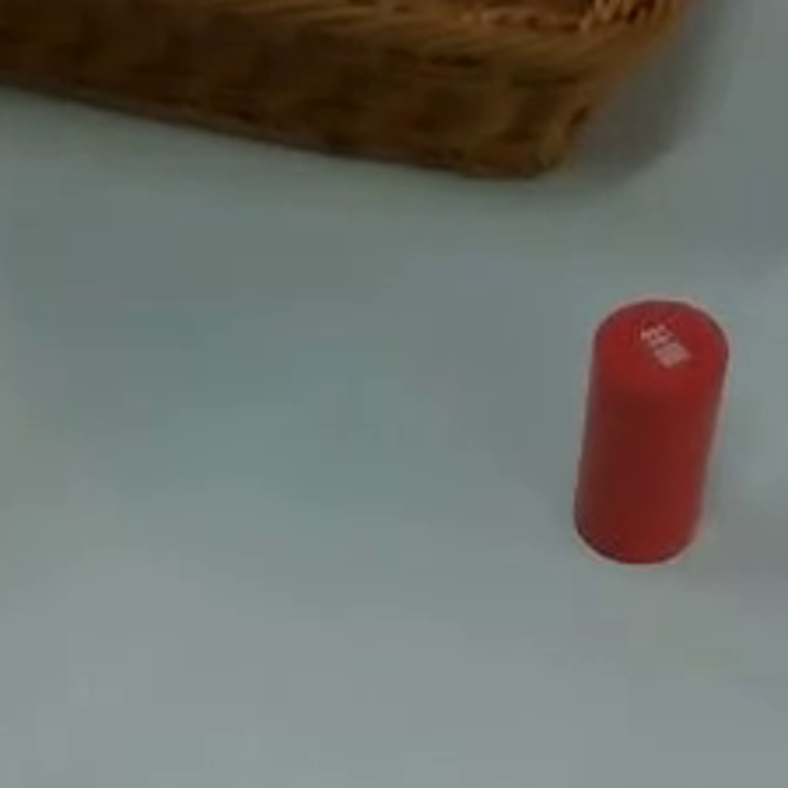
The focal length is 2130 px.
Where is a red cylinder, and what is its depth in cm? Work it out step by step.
Position in the image: (660, 348)
Endpoints: (587, 425), (713, 439)
Apparent size = √((713 - 587)² + (439 - 425)²) = 127 px
True size ≈ 2.7 cm
Distance from the camera = focal length · true size / apparent size = 2130 · 2.7 / 127 = 45.3 cm
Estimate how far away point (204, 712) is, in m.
0.479
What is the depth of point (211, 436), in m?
0.533
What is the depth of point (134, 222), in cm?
58.6
